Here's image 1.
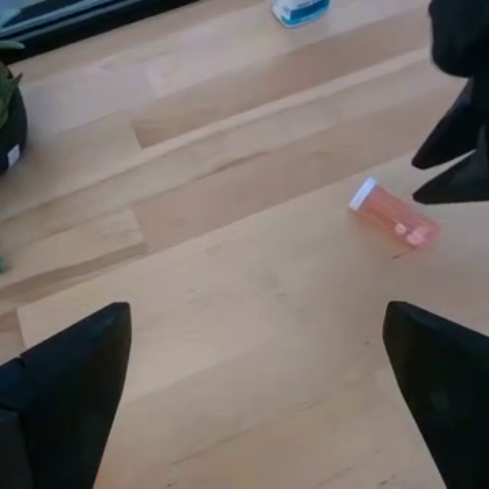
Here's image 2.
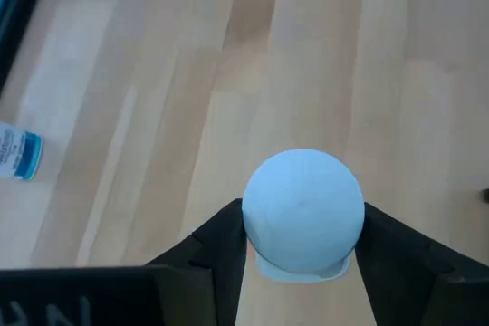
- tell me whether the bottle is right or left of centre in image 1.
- Right
